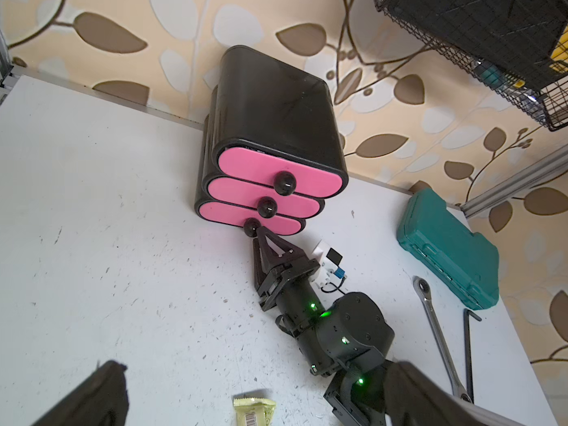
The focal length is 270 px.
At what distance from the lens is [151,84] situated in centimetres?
49.9

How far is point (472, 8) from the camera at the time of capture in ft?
0.983

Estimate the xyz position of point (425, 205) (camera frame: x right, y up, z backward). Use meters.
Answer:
(0.329, 0.014, -0.679)

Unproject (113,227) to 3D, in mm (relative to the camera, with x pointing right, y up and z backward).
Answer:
(-251, -21, -377)

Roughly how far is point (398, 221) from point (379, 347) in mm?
432

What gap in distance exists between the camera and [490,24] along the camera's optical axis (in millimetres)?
312

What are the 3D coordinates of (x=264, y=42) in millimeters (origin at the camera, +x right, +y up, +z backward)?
(-35, 271, -470)

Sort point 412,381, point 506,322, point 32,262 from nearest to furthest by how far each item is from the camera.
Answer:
1. point 412,381
2. point 32,262
3. point 506,322

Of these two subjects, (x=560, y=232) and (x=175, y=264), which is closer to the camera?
(x=175, y=264)

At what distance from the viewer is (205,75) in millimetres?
499

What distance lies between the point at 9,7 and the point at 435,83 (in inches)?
28.79

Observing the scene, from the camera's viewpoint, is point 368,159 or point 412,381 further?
point 368,159

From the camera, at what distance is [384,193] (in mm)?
729

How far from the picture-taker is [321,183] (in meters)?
0.395

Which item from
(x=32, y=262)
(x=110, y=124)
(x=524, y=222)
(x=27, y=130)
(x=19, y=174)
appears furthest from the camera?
(x=524, y=222)

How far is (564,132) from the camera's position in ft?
2.263

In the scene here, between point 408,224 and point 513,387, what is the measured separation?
0.368m

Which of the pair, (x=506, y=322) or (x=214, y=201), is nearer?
(x=214, y=201)

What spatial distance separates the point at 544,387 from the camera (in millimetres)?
688

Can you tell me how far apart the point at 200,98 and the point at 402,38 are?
1.227 ft

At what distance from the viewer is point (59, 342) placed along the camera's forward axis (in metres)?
0.289

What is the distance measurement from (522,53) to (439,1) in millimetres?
129

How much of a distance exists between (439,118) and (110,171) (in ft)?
2.170
